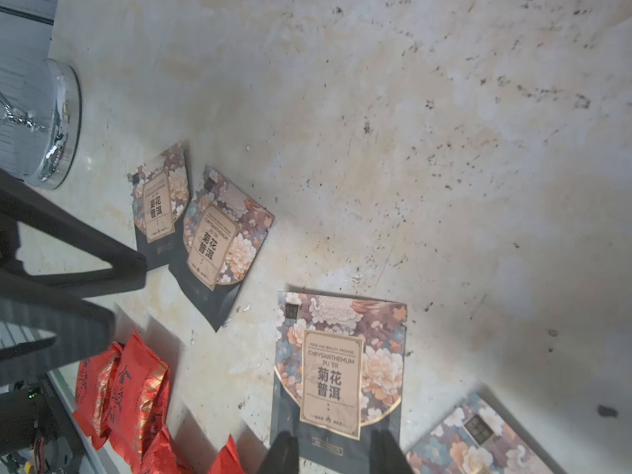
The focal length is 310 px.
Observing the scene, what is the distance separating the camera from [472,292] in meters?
0.130

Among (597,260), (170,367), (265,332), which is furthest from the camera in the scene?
(170,367)

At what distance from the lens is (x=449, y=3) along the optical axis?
14.9cm

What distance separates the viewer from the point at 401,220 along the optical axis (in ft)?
0.498

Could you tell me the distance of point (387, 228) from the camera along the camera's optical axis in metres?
0.156

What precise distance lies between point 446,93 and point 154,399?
0.279m

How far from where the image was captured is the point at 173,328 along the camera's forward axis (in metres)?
0.254

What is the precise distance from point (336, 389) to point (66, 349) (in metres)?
0.120

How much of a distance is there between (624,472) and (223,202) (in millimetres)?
243

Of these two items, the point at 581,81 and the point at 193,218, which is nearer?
the point at 581,81

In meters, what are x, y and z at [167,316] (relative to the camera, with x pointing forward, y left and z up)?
(0.260, 0.123, -0.063)

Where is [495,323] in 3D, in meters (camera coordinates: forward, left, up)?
(0.124, -0.077, -0.035)

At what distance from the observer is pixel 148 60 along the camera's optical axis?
0.306m

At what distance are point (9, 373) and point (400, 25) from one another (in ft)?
0.707

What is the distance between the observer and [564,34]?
0.399 ft

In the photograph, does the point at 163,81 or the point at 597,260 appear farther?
the point at 163,81

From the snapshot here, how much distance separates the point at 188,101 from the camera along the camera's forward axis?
265mm

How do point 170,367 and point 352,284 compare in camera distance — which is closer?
point 352,284

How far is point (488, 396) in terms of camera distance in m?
0.122

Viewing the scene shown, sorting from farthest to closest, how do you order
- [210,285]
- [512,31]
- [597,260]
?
[210,285], [512,31], [597,260]

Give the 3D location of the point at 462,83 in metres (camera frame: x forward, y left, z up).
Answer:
(0.142, -0.068, 0.065)

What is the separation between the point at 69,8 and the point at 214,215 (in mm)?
382

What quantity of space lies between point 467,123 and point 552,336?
0.092 meters
